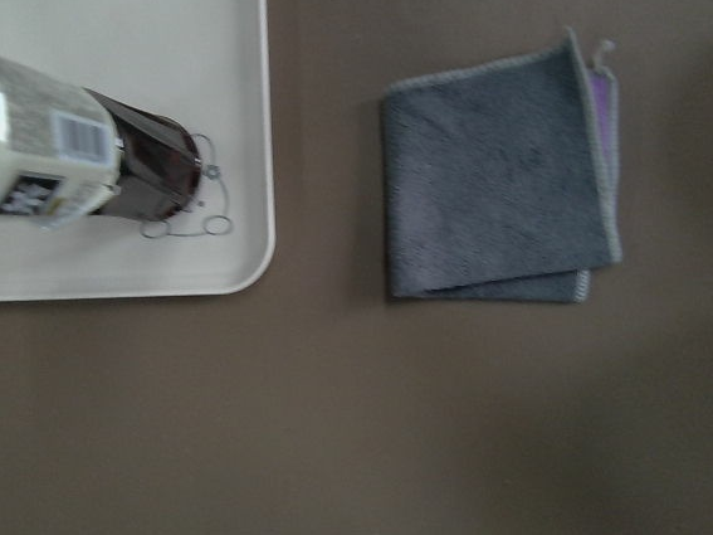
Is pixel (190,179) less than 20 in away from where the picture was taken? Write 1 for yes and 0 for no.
1
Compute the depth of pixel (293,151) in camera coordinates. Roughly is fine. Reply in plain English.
14 in from the camera.
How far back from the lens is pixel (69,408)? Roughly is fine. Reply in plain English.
15 in from the camera.
